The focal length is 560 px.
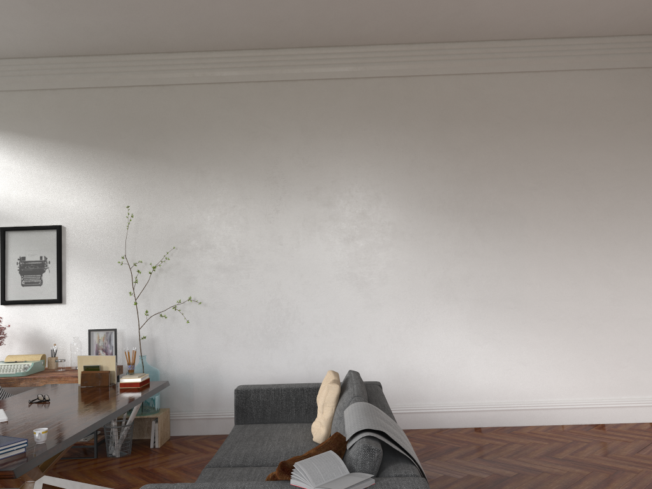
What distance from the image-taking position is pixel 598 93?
5902mm

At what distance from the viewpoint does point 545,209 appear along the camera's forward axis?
5.85 m

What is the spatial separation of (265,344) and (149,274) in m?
1.41

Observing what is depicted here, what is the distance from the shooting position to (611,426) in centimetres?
560

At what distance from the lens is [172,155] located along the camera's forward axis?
19.5 feet

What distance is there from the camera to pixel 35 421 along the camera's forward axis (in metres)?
3.27

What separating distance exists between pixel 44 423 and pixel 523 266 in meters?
4.56

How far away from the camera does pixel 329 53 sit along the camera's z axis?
19.5 ft

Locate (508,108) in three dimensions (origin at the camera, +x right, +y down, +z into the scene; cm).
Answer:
(191, -155, 591)

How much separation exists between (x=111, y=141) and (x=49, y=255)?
135cm

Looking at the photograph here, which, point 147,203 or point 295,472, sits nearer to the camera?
point 295,472

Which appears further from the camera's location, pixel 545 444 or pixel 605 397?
pixel 605 397

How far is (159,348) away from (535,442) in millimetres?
3770

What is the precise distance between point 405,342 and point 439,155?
1.97 m

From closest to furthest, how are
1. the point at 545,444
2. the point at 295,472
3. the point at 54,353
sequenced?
the point at 295,472 → the point at 545,444 → the point at 54,353

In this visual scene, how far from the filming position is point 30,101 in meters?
5.99

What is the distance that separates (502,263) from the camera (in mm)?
5828

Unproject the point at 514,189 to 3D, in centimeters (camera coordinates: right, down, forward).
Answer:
(195, -70, 586)

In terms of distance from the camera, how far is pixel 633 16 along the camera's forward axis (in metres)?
5.47

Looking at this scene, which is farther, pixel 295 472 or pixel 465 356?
pixel 465 356

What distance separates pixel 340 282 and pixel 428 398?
148 centimetres

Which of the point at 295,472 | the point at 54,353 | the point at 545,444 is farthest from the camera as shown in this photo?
the point at 54,353

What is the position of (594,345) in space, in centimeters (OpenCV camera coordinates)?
(274, 91, 577)
